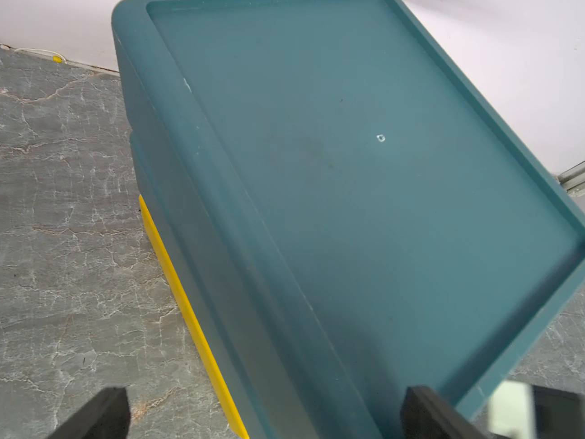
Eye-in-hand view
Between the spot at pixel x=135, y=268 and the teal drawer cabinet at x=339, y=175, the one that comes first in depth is the teal drawer cabinet at x=339, y=175.
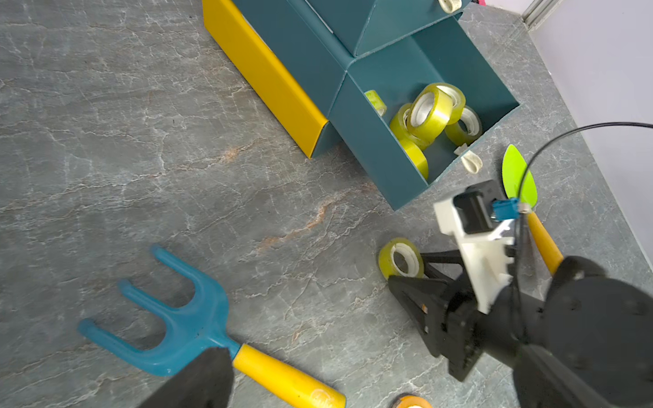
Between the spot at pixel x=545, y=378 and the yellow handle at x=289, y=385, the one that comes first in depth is the spot at pixel x=545, y=378.
